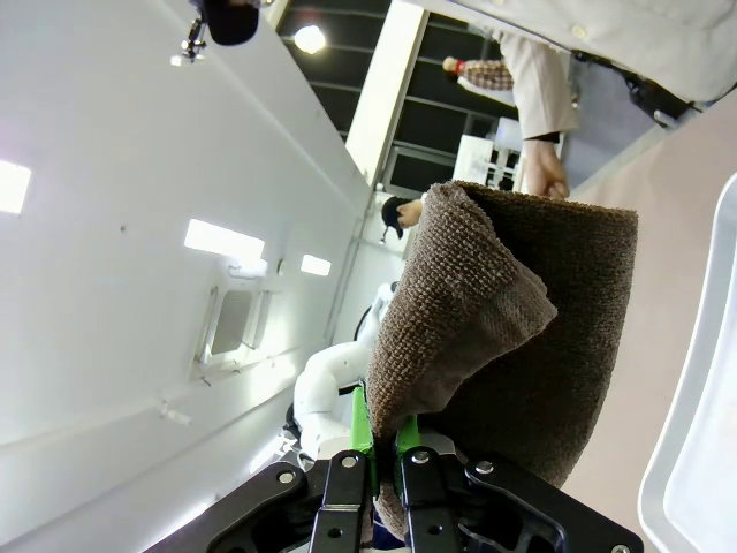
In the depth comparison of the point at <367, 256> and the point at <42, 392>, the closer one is the point at <42, 392>.
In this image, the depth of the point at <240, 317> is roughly 3.17 m.
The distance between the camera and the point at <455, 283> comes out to 0.11 m.
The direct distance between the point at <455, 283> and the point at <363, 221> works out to 5.57 m.
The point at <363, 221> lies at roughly 5.61 m from the camera.
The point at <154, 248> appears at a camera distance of 2.07 m.
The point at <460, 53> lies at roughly 5.15 m from the camera.
